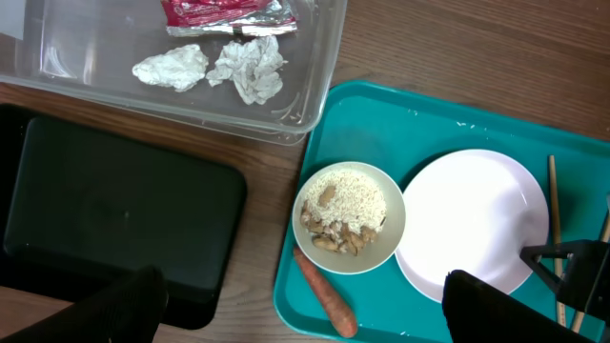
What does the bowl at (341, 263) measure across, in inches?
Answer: 4.7 inches.
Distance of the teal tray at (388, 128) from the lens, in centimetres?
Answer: 36.0 centimetres.
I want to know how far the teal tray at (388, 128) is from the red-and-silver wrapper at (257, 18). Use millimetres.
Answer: 184 millimetres.
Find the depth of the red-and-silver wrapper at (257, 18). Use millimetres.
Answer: 307 millimetres.
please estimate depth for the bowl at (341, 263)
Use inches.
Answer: 13.3 inches.
